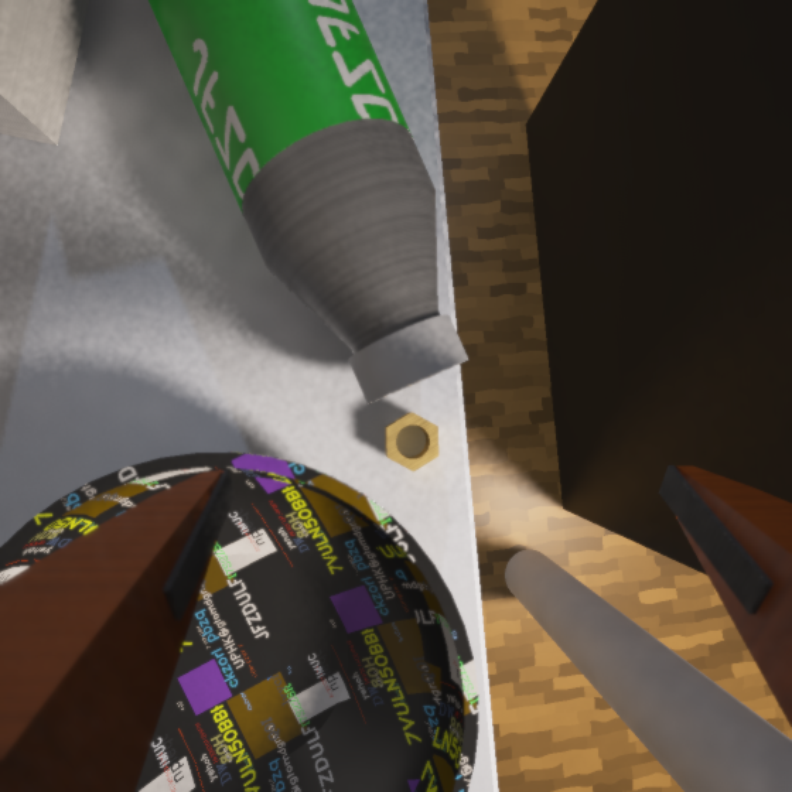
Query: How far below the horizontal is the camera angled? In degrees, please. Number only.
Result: 85
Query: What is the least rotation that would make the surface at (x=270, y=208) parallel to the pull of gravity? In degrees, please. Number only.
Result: 44
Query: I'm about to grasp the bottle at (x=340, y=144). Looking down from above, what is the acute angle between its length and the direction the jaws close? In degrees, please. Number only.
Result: 67
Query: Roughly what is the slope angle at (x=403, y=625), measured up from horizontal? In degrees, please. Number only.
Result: 36
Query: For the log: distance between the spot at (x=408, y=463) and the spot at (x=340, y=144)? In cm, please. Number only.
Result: 8.7
